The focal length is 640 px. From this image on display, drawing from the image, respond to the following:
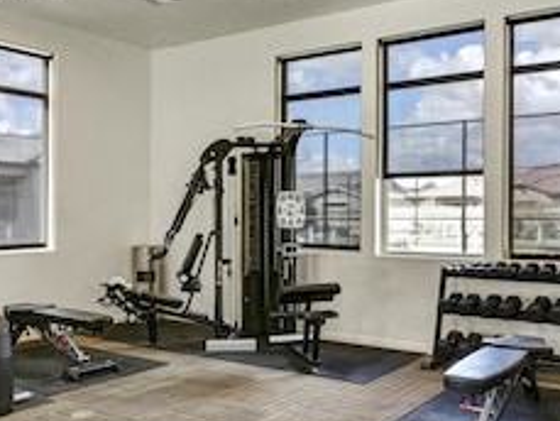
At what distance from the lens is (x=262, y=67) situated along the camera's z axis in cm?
730

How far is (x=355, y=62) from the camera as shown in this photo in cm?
677

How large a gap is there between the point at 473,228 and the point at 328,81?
89.1 inches

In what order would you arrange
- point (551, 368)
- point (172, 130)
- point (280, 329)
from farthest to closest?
point (172, 130), point (280, 329), point (551, 368)

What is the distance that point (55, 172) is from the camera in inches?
280

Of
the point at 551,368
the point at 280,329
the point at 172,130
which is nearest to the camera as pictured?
the point at 551,368

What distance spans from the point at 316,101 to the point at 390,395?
3.49 metres

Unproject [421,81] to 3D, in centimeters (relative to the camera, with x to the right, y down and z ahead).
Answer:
(140, -125, 629)

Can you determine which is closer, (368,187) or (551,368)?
(551,368)

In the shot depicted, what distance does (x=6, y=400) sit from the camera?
4310 mm

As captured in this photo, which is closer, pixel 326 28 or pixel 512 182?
pixel 512 182

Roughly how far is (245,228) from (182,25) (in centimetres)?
256

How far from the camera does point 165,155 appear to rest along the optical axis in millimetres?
8063

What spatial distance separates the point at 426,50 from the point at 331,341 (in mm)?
3079

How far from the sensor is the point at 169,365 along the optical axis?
18.6 ft

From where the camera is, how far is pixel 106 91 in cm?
765

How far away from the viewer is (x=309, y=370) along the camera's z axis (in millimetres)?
5412

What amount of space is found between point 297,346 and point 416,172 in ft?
6.77

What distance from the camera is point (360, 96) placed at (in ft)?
21.7

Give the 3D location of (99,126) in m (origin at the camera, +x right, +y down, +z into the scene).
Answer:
(-2.07, -0.96, 7.57)

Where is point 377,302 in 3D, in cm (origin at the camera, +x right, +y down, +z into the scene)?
(100, 93, 643)

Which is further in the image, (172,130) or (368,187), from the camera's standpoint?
(172,130)

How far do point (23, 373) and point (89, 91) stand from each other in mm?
3375
